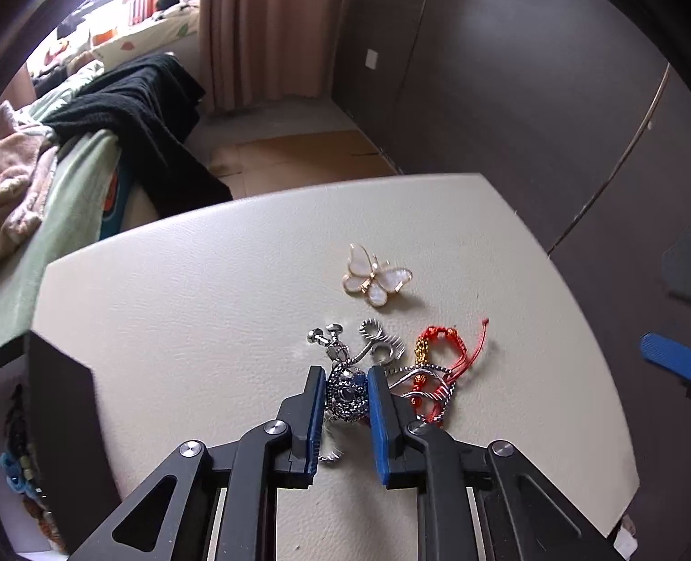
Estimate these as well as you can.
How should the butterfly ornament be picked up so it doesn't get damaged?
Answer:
Gently, without squeezing or bending its wings
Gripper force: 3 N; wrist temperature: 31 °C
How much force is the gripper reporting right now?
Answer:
3 N
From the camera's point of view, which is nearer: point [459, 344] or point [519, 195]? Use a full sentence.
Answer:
Of point [459, 344] and point [519, 195], the lower depth value goes to point [459, 344].
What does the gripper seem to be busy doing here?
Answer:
Picking up jewelry from the table
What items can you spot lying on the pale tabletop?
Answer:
A butterfly ornament, silvery metal jewelry, a red cord bracelet
